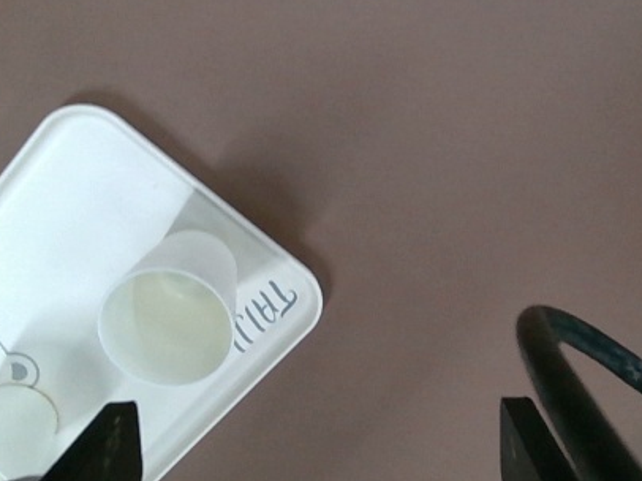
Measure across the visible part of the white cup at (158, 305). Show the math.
Actual size ≈ 7.6 cm
Edges: (105, 301), (233, 312)
Size in pixels = √((233 - 105)² + (312 - 301)²) = 128 px
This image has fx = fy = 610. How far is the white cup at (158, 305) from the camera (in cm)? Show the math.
Distance from the camera = focal length · actual size / size in pixels = 610 · 7.6 / 128 = 36.2 cm
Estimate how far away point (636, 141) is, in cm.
40.7
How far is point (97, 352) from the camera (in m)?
0.435
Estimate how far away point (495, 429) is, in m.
0.474
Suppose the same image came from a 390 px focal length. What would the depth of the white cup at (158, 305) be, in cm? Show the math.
Distance from the camera = focal length · actual size / size in pixels = 390 · 7.6 / 128 = 23.2 cm
